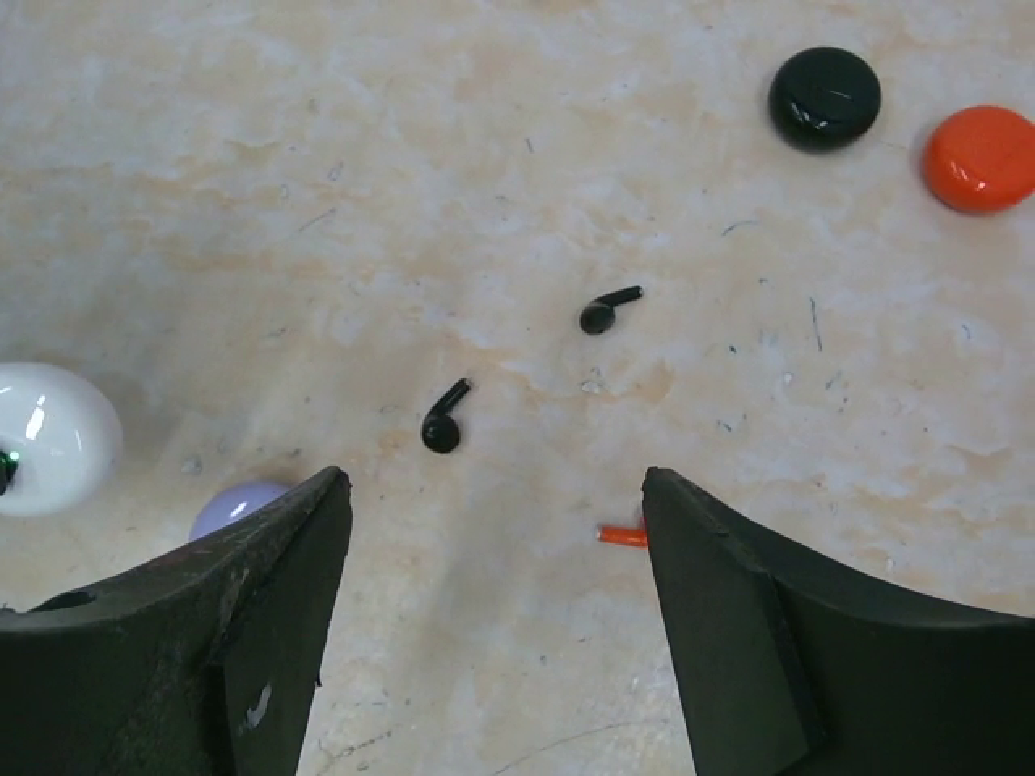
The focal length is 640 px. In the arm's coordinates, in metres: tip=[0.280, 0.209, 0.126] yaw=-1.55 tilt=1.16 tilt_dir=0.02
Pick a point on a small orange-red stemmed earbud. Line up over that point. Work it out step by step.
Small orange-red stemmed earbud: pixel (618, 535)
Spot straight below the gripper: (507, 521)
Error right in the image ≈ 0.044 m
Error up in the image ≈ -0.006 m
Image right, in the arm's axes = (cos(yaw), sin(yaw)) = (cos(-1.55), sin(-1.55)) = (0.021, -1.000)
Image up, in the arm's axes = (-sin(yaw), cos(yaw)) = (1.000, 0.021)
Move = error right × image right + error up × image up = 0.044 × (0.021, -1.000) + (-0.006) × (1.000, 0.021) = (-0.005, -0.044) m
Target = tip + move = (0.280, 0.209) + (-0.005, -0.044) = (0.275, 0.165) m
Distance to move = √((-0.005)² + (-0.044)²) = 0.044 m
Lined up to begin with (within 0.02 m)? 0.044 ≥ 0.02, so no
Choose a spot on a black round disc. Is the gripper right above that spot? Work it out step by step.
Black round disc: pixel (825, 97)
Spot straight below the gripper: (507, 521)
Error right in the image ≈ 0.142 m
Error up in the image ≈ 0.183 m
Image right, in the arm's axes = (cos(yaw), sin(yaw)) = (cos(-1.55), sin(-1.55)) = (0.021, -1.000)
Image up, in the arm's axes = (-sin(yaw), cos(yaw)) = (1.000, 0.021)
Move = error right × image right + error up × image up = 0.142 × (0.021, -1.000) + 0.183 × (1.000, 0.021) = (0.186, -0.138) m
Target = tip + move = (0.280, 0.209) + (0.186, -0.138) = (0.466, 0.071) m
Distance to move = √(0.186² + (-0.138)²) = 0.232 m
Lined up (within 0.02 m)? 0.232 ≥ 0.02, so no
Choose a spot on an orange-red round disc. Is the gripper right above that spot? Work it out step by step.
Orange-red round disc: pixel (982, 157)
Spot straight below the gripper: (507, 521)
Error right in the image ≈ 0.205 m
Error up in the image ≈ 0.153 m
Image right, in the arm's axes = (cos(yaw), sin(yaw)) = (cos(-1.55), sin(-1.55)) = (0.021, -1.000)
Image up, in the arm's axes = (-sin(yaw), cos(yaw)) = (1.000, 0.021)
Move = error right × image right + error up × image up = 0.205 × (0.021, -1.000) + 0.153 × (1.000, 0.021) = (0.157, -0.202) m
Target = tip + move = (0.280, 0.209) + (0.157, -0.202) = (0.437, 0.007) m
Distance to move = √(0.157² + (-0.202)²) = 0.256 m
Lined up (within 0.02 m)? 0.256 ≥ 0.02, so no
